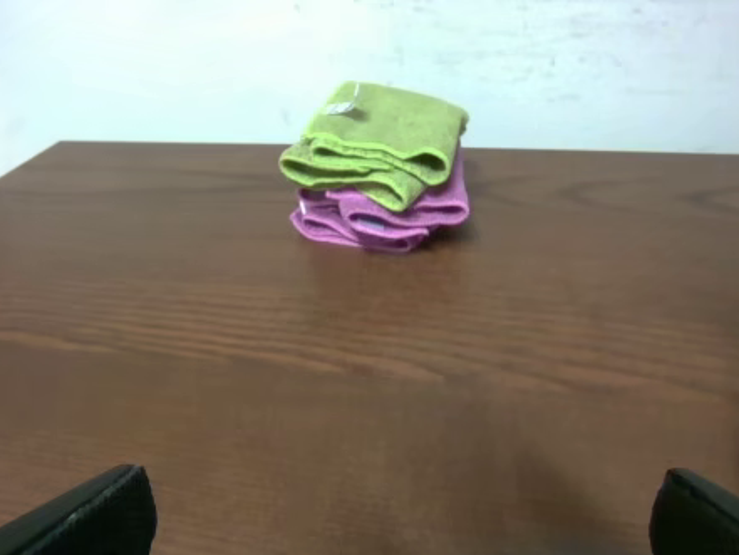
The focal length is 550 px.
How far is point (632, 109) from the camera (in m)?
0.568
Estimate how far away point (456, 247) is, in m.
0.440
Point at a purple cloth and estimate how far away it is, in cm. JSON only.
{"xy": [339, 218], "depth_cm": 42.9}
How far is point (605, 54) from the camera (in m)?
0.542
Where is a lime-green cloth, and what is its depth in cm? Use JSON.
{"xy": [377, 150], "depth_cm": 39.1}
